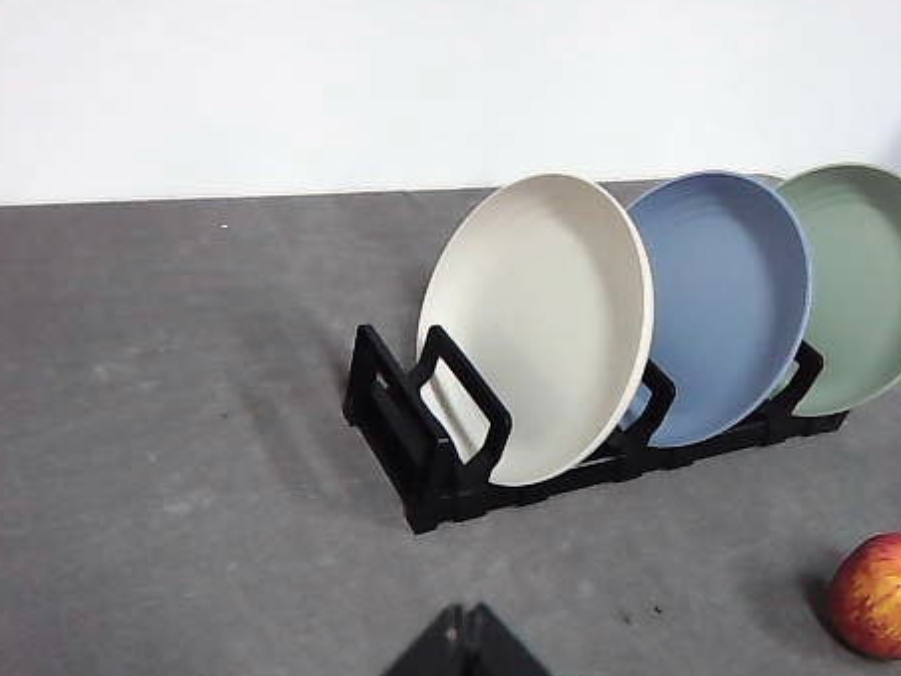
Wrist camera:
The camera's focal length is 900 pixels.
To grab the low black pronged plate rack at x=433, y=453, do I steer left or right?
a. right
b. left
b.

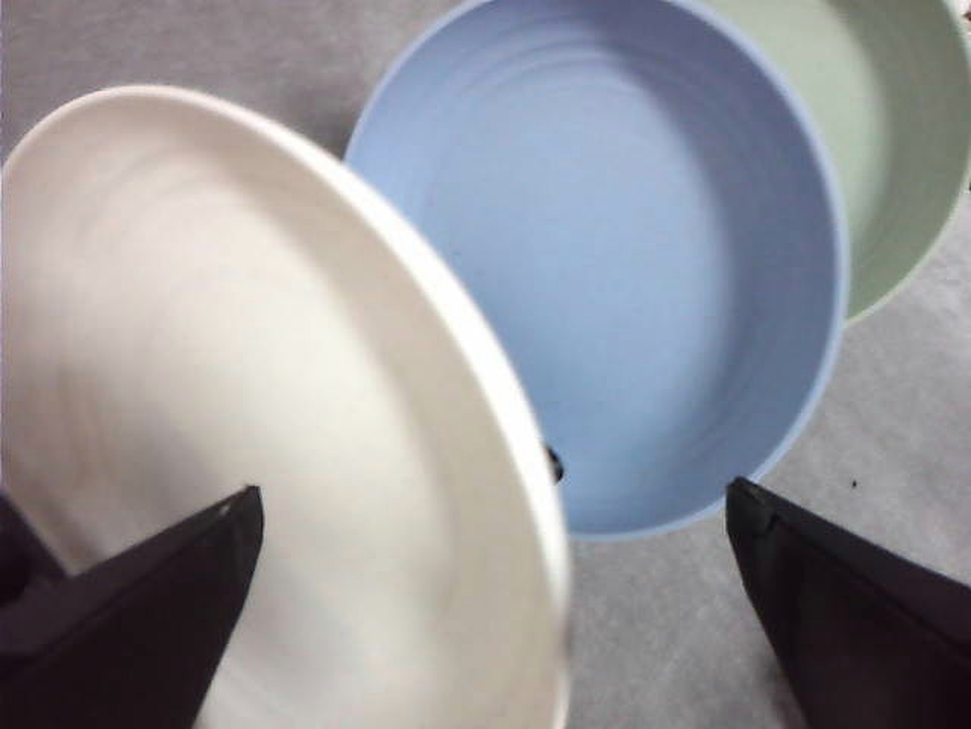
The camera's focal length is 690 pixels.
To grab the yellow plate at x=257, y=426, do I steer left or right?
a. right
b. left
b.

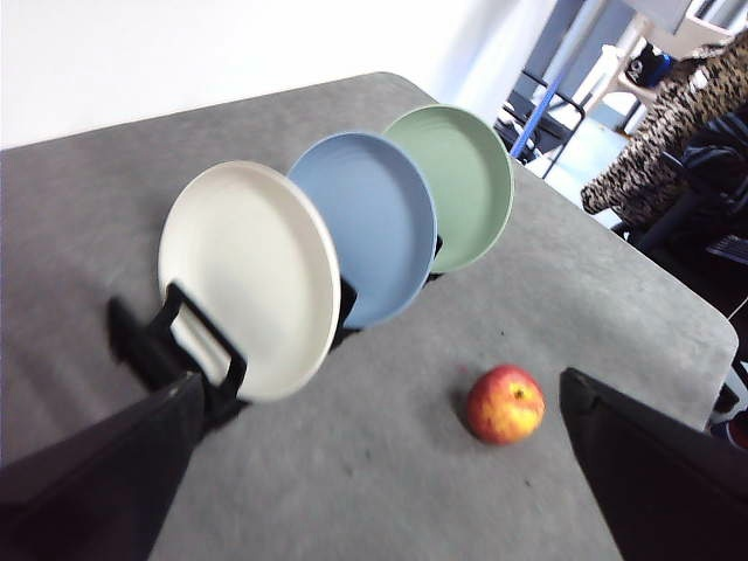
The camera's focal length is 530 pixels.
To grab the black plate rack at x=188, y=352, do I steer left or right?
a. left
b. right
a.

